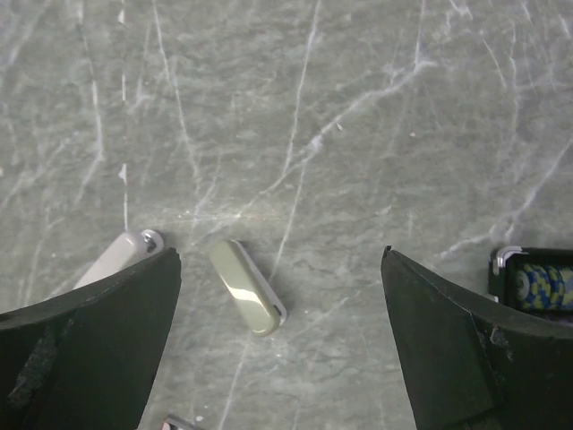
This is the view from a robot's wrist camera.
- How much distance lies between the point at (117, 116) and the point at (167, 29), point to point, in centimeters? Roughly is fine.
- I get 12 centimeters.
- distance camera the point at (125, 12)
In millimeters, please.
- Close to 432 millimeters.
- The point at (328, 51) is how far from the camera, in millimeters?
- Looks like 388 millimeters.
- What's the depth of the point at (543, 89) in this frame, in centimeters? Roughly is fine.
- The point at (543, 89) sits about 35 centimeters away.
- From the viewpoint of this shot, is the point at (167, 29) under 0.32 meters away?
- Nope
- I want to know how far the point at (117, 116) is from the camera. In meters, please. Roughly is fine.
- It's about 0.43 meters away.
